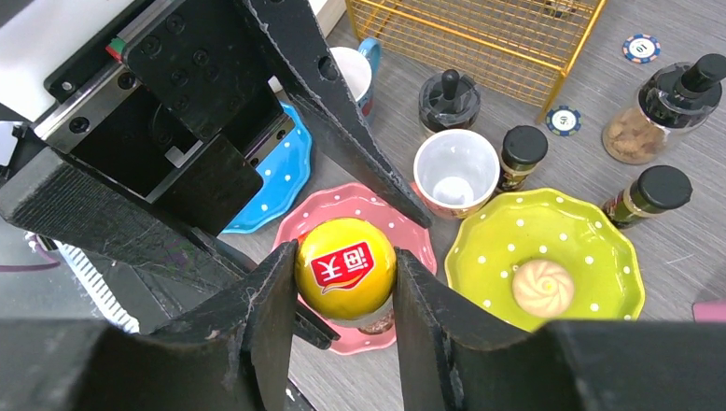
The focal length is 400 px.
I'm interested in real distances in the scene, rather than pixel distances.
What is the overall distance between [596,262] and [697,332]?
46.1 cm

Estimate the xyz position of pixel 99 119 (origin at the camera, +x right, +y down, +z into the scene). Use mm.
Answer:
(-84, -27, 125)

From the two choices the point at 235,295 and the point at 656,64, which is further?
the point at 656,64

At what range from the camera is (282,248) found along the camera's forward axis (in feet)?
0.442

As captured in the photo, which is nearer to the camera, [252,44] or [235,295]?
[235,295]

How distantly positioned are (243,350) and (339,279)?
60 mm

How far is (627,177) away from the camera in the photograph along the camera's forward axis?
46.4 cm

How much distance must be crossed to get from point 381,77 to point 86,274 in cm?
49.0

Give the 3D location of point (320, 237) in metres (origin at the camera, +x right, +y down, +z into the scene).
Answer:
(-0.014, 0.010, 0.130)

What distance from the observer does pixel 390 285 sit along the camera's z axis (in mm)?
128

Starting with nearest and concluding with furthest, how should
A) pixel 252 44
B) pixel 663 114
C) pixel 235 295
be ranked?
pixel 235 295
pixel 252 44
pixel 663 114

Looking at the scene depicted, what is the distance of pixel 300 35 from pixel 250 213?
0.406 metres

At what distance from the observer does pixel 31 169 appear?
0.357 ft

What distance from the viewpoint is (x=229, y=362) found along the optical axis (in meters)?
0.060

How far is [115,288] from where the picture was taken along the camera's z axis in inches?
20.77

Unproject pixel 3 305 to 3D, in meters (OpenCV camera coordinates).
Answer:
(-0.510, 0.142, 0.554)

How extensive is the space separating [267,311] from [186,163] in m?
0.094

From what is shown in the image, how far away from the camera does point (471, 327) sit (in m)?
0.074

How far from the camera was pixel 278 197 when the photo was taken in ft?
1.700

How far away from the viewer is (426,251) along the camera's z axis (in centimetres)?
45.9

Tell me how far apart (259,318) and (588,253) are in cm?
44.7

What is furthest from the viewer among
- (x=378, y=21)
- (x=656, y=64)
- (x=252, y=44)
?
(x=378, y=21)
